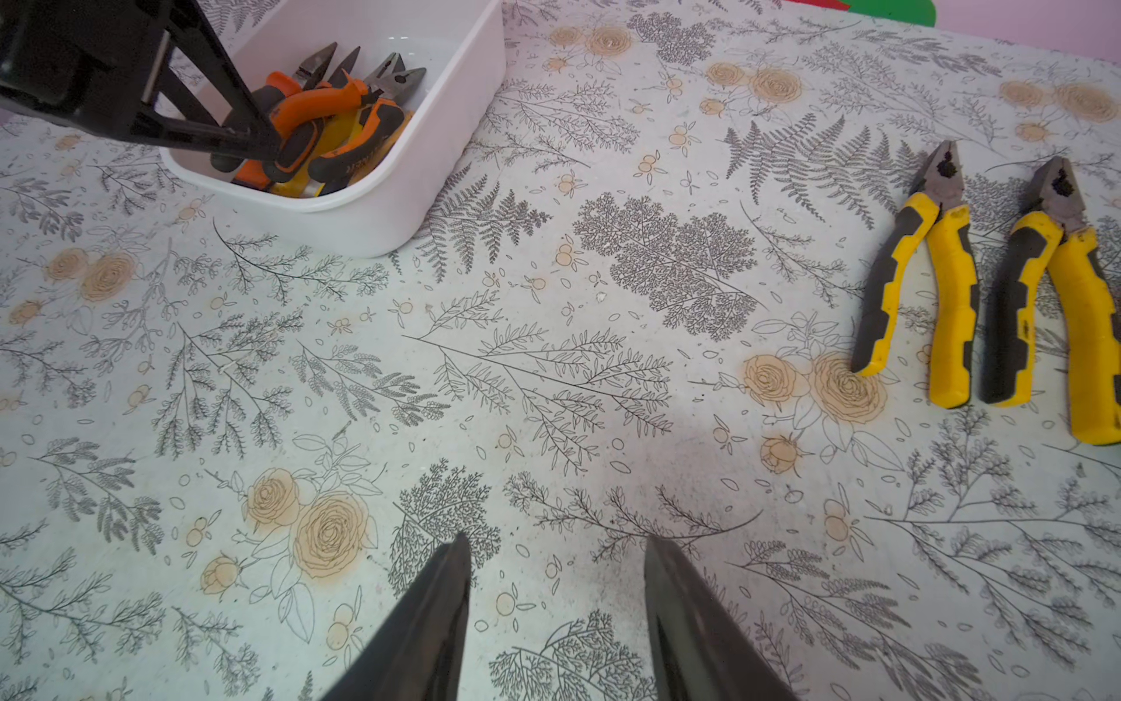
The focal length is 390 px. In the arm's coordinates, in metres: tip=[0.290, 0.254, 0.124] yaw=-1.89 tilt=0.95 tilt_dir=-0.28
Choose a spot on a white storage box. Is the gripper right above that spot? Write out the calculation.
White storage box: pixel (445, 35)
Spot straight below the gripper: (565, 567)
Gap right in the picture: about -0.098 m
Gap up in the picture: about 0.374 m
Picture right, in the arm's axes = (cos(yaw), sin(yaw)) = (cos(-1.89), sin(-1.89)) = (-0.314, -0.949)
Picture up, in the arm's axes = (-sin(yaw), cos(yaw)) = (0.949, -0.314)
Move = gap right * picture right + gap up * picture up = -0.098 * (-0.314, -0.949) + 0.374 * (0.949, -0.314) = (0.386, -0.024) m
New position = tip + move = (0.290, 0.254) + (0.386, -0.024) = (0.676, 0.230) m
Distance to move = sqrt(0.386^2 + (-0.024)^2) = 0.387 m
Lined up (within 0.02 m)? 0.387 >= 0.02, so no
